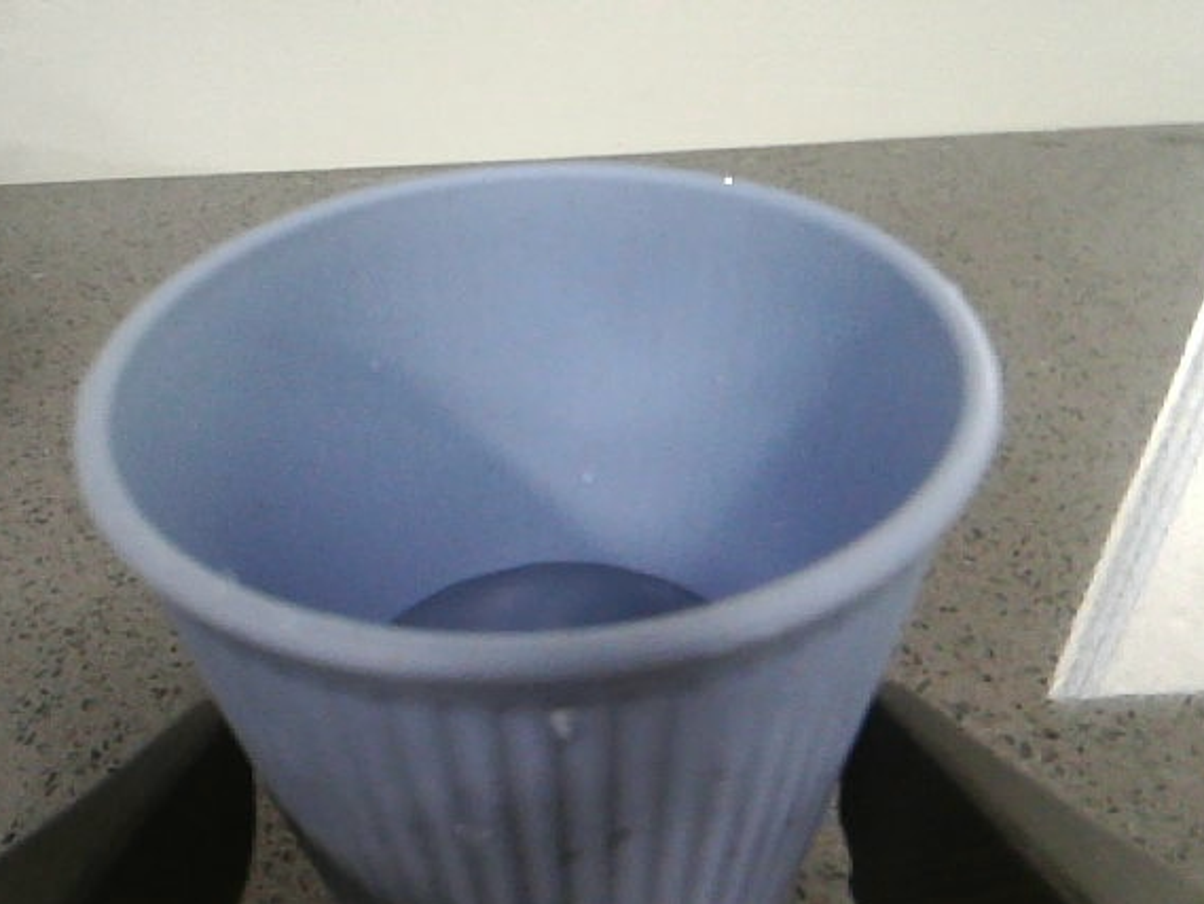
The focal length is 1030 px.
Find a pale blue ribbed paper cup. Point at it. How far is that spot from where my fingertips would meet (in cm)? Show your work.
Where the fingertips would meet: pixel (564, 767), depth ≈ 11.7 cm
Pale blue ribbed paper cup: pixel (688, 380), depth ≈ 11.6 cm
Forward = object depth - fingertip depth = 11.6 - 11.7 = -0.1 cm
Right of the fingertips ≈ 1.4 cm
Down from the fingertips ≈ -4.4 cm
Total distance = √(forward² + right² + down²) = √((-0.1)² + 1.4² + (-4.4)²) = 4.6 cm
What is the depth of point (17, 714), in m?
0.197
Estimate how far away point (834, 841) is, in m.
0.169
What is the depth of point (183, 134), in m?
0.383
